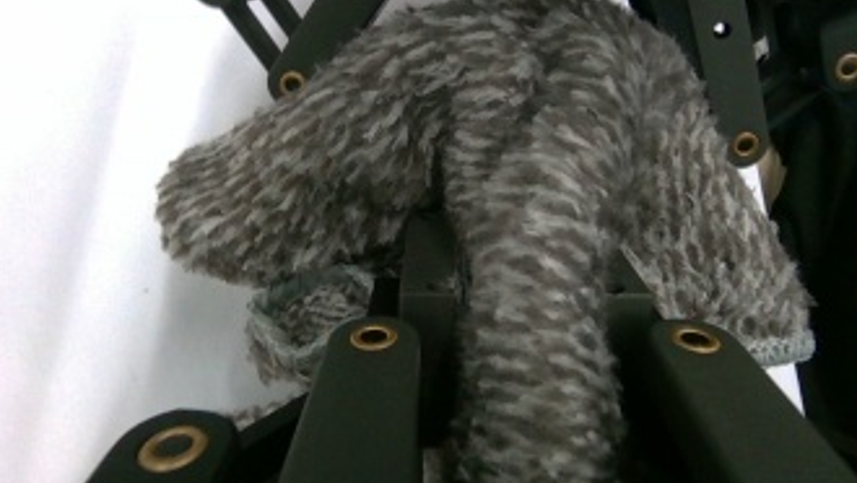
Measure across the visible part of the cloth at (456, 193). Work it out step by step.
True span ~ 6.4 cm
Edges: (346, 48), (619, 408)
Span in the image = sqrt((619 - 346)**2 + (408 - 48)**2) = 452 px
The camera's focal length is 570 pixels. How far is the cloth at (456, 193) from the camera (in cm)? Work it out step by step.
Depth = focal length * true span / span in the image = 570 * 6.4 / 452 = 8.1 cm
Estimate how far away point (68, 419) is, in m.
0.130
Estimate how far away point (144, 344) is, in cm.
13.7
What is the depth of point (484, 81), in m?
0.083
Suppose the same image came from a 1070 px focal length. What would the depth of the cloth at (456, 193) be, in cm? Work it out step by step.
Depth = focal length * true span / span in the image = 1070 * 6.4 / 452 = 15.2 cm
